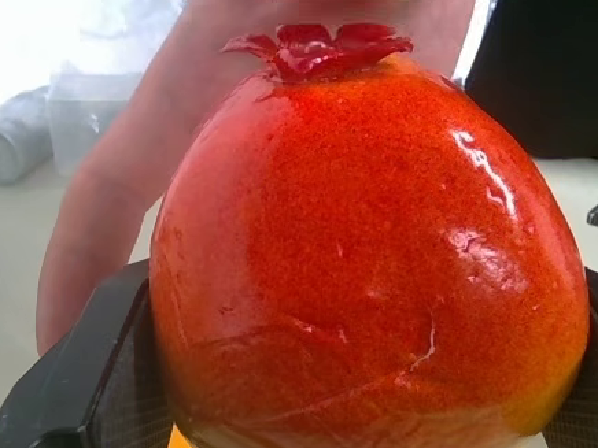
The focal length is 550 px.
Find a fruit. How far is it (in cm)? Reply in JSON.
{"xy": [368, 278], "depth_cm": 6.4}
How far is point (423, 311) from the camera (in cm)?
6.4
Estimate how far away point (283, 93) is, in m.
0.07
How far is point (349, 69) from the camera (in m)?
0.08
